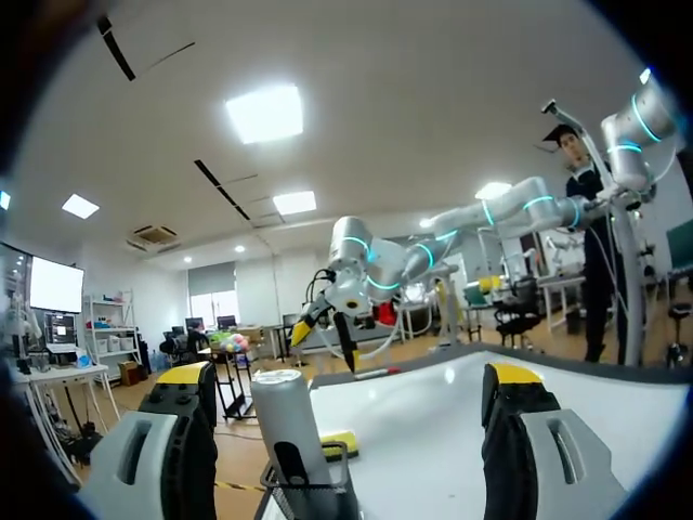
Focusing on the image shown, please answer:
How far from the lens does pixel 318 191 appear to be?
3171 millimetres

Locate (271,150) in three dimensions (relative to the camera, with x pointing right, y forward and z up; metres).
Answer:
(-0.838, 2.052, 1.228)

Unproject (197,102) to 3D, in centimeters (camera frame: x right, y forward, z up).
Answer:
(-120.8, 112.2, 129.8)

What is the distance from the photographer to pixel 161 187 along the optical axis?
6.231ft

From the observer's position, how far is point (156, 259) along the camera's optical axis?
3587 millimetres

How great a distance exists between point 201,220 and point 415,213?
3965 millimetres

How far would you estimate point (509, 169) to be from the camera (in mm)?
2951

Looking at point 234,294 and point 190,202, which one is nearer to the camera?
point 190,202

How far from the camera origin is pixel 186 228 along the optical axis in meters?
3.106

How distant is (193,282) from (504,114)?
6.549m

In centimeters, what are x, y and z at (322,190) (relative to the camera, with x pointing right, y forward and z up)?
(-43.1, 316.5, 112.8)

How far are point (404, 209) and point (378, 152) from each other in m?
2.016

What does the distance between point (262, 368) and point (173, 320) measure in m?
2.720

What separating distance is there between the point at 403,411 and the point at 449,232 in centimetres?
62.0

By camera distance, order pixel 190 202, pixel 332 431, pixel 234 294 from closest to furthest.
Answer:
pixel 332 431
pixel 190 202
pixel 234 294

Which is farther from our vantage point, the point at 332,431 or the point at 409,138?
the point at 409,138

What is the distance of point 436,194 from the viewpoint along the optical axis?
382.3 cm

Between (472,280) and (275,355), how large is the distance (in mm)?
5015

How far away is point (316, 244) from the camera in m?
5.136

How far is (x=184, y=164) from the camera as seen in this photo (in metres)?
1.733

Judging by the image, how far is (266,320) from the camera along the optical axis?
4633mm

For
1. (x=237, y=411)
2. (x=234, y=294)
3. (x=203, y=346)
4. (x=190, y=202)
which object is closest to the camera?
(x=237, y=411)

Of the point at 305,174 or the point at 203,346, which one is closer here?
the point at 305,174
